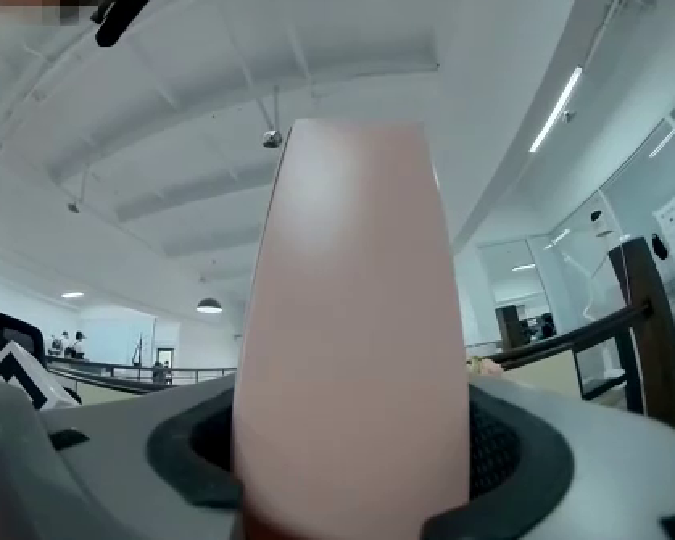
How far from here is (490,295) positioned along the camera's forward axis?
2.79 metres

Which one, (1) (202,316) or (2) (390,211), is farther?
(1) (202,316)

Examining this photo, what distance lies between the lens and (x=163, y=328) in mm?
5051

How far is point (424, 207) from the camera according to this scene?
0.318 ft

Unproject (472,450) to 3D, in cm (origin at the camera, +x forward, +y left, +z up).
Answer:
(7.1, -4.8, -6.8)

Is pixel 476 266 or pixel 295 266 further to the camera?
pixel 476 266

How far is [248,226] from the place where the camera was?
420.2cm

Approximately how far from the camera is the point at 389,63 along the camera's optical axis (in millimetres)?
1901

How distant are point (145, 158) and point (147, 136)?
1.703 feet

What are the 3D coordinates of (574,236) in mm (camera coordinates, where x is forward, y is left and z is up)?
(2410, -3186, 397)

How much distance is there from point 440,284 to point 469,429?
0.06 meters

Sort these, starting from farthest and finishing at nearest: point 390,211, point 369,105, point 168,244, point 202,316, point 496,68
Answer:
point 202,316 → point 168,244 → point 369,105 → point 496,68 → point 390,211

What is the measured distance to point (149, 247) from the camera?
4422mm

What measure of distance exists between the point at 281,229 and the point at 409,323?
0.202ft

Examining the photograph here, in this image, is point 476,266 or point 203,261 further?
point 203,261

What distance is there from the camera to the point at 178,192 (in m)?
3.33

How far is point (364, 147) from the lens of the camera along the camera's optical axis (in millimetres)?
104

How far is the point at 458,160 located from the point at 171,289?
5728mm

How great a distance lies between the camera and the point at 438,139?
2.37 meters

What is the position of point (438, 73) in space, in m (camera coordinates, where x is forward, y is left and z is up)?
(1.868, -0.999, 1.972)

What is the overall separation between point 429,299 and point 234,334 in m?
6.34

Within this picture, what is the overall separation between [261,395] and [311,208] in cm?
7.3

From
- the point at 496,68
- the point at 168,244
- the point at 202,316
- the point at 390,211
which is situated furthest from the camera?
the point at 202,316
